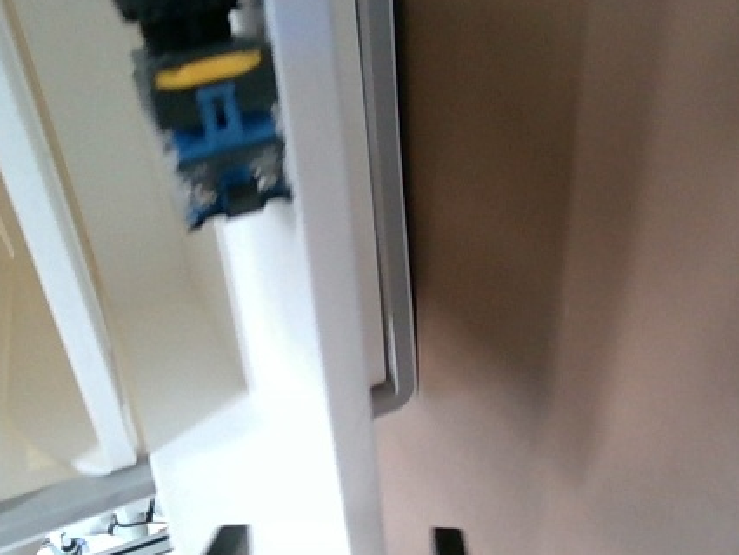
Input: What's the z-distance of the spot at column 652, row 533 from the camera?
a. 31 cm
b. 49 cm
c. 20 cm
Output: c. 20 cm
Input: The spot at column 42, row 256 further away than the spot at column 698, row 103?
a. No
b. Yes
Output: b. Yes
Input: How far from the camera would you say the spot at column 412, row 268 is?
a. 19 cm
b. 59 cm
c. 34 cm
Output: c. 34 cm
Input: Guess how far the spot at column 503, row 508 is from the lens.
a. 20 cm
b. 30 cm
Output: b. 30 cm
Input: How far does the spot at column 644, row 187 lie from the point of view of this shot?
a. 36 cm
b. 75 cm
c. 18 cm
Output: c. 18 cm
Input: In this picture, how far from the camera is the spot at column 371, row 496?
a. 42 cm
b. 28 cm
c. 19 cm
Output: c. 19 cm
